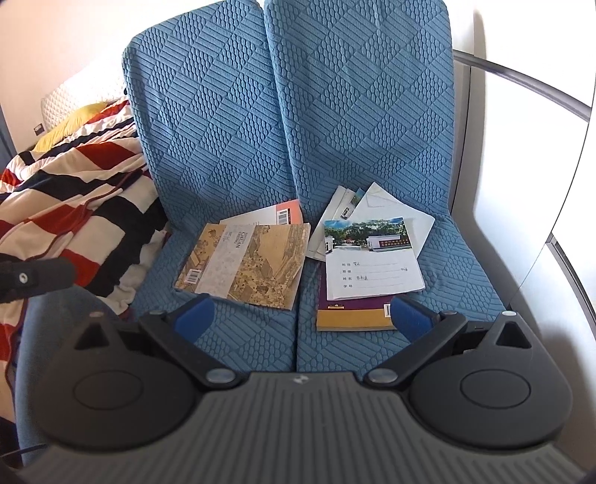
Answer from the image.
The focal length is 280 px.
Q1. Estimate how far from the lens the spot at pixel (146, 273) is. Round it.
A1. 23 inches

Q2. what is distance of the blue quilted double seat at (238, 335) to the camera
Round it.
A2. 17 inches

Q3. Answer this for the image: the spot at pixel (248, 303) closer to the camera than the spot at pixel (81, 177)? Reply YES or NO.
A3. YES

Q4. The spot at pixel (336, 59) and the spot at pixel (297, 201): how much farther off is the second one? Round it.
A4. 7 inches

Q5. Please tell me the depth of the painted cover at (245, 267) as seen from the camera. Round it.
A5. 21 inches

